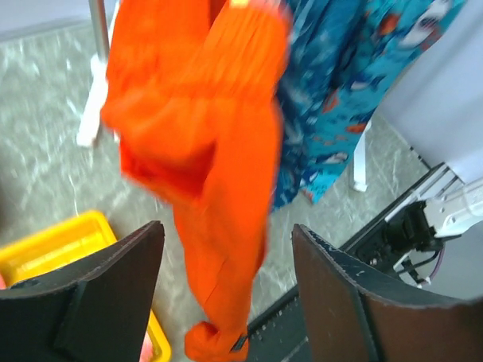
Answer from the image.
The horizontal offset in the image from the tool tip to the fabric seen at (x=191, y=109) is 2.2cm to the left.
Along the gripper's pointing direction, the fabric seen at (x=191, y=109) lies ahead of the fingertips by 6.1cm.
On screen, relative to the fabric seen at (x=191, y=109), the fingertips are lower.
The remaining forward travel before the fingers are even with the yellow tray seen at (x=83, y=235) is 17.9cm.
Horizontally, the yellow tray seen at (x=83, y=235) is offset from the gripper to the left.
